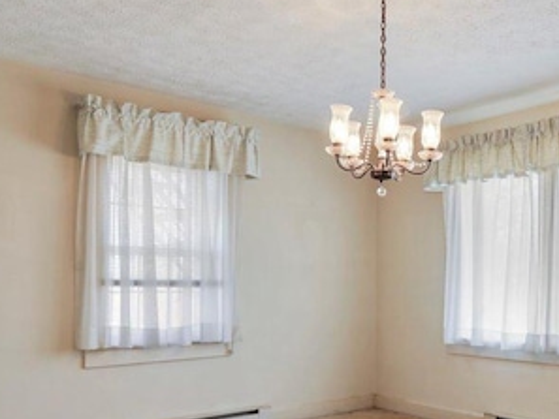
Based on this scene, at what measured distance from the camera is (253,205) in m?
5.11

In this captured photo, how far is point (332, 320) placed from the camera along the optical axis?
5385mm

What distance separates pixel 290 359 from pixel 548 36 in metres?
3.28

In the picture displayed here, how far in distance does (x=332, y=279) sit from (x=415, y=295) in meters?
0.77

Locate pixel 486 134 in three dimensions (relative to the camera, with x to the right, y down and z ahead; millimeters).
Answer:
(1617, -592, 4539)

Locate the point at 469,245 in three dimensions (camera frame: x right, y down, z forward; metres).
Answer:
(1.55, 0.28, 4.69)

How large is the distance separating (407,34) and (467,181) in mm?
1712

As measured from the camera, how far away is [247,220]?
5.07 meters

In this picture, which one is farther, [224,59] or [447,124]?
[447,124]

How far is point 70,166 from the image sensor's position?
14.5 feet

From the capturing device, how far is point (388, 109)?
103 inches

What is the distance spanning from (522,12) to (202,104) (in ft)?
8.71

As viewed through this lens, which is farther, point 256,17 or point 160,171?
point 160,171

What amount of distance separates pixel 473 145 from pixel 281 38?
188 cm

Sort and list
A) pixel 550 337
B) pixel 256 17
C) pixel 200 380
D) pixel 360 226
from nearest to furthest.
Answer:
pixel 256 17, pixel 550 337, pixel 200 380, pixel 360 226

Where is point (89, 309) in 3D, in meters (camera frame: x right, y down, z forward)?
(-1.23, 0.68, 4.21)

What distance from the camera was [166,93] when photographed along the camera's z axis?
4.75m

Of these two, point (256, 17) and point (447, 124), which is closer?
point (256, 17)

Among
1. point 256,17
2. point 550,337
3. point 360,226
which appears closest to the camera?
point 256,17

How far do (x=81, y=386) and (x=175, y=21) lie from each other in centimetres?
247

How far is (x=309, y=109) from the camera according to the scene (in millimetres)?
4906

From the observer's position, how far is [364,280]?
18.4 feet

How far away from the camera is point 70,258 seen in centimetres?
434
